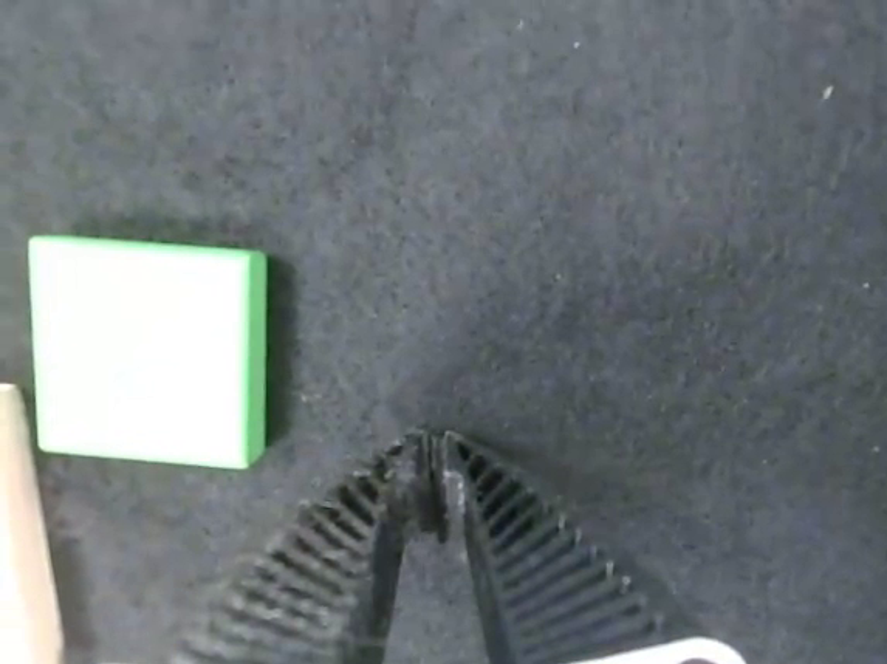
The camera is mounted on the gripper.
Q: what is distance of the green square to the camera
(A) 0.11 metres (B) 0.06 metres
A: A
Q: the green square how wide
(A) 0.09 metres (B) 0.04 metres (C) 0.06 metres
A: B
